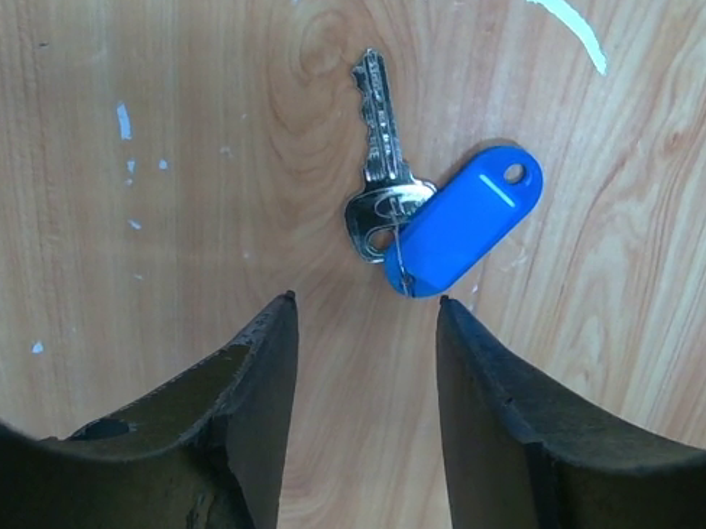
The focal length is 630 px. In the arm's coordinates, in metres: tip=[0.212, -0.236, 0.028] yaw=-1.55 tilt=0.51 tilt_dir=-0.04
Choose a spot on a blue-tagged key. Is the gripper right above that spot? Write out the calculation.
Blue-tagged key: at (470, 214)
Going straight down, the gripper lands at: (364, 271)
Offset right in the image: about 0.026 m
Offset up in the image: about 0.019 m
Image right, in the arm's axes = (cos(yaw), sin(yaw)) = (cos(-1.55), sin(-1.55)) = (0.021, -1.000)
Image up, in the arm's axes = (-sin(yaw), cos(yaw)) = (1.000, 0.021)
Move = offset right * image right + offset up * image up = 0.026 * (0.021, -1.000) + 0.019 * (1.000, 0.021) = (0.020, -0.026) m
Goal = tip + move = (0.212, -0.236) + (0.020, -0.026) = (0.232, -0.262) m
Length of the move = sqrt(0.020^2 + (-0.026)^2) = 0.033 m
Lined up (within 0.02 m)? 0.033 >= 0.02, so no
